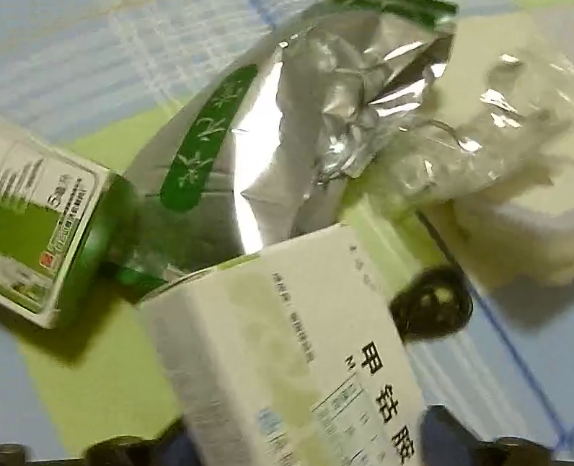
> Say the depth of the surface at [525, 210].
Estimated at 0.180 meters.
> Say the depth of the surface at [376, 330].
Estimated at 0.130 meters.
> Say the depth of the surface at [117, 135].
Estimated at 0.217 meters.
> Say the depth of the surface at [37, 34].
Estimated at 0.234 meters.
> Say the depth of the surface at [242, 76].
Estimated at 0.193 meters.
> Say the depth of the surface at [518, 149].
Estimated at 0.183 meters.
